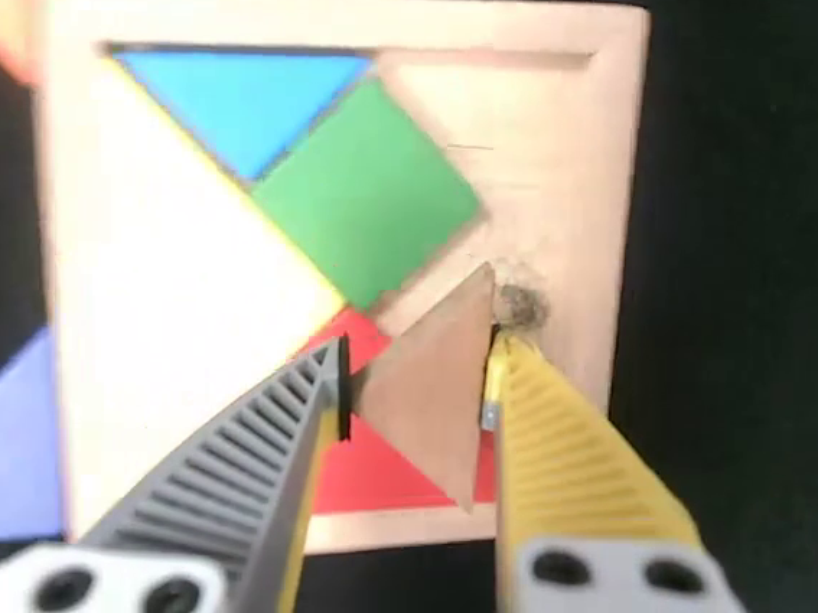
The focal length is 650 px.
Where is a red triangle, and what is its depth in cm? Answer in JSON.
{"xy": [365, 469], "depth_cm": 15.1}
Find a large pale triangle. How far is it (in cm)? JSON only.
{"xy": [157, 296], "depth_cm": 13.6}
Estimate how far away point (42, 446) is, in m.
0.142
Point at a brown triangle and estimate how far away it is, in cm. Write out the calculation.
Location: (430, 397)
Edge pixels: (359, 375), (481, 388)
Size in the image = sqrt((481 - 359)**2 + (388 - 375)**2) = 123 px
True size ~ 2.2 cm
Depth = focal length * true size / size in the image = 650 * 2.2 / 123 = 11.6 cm
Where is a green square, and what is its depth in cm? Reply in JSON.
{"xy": [365, 208], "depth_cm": 13.7}
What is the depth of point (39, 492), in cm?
14.3
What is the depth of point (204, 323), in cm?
13.8
